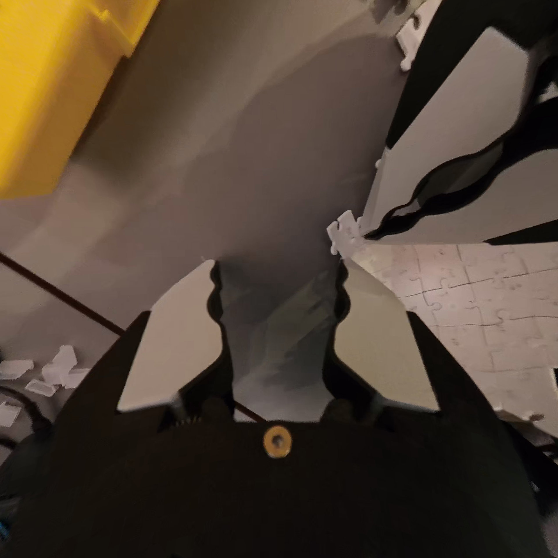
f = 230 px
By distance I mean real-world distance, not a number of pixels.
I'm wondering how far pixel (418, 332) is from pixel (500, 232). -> About 5.6 cm
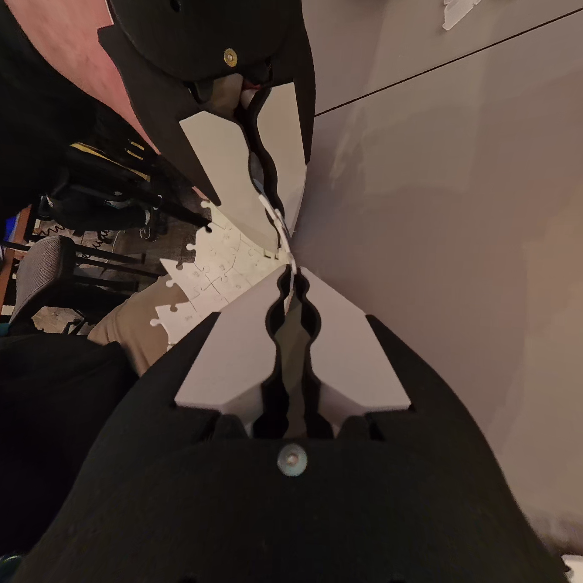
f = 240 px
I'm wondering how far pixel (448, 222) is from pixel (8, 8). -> About 24.8 cm
